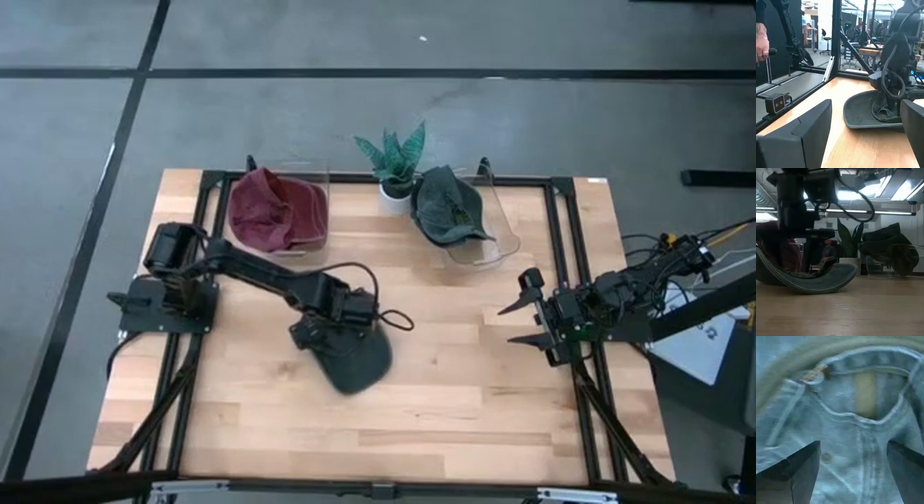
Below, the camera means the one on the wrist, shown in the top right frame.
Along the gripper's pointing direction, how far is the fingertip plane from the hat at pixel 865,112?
Something like 28.8 centimetres.
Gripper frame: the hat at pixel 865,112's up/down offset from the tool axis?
I'd say 17.4 centimetres down.
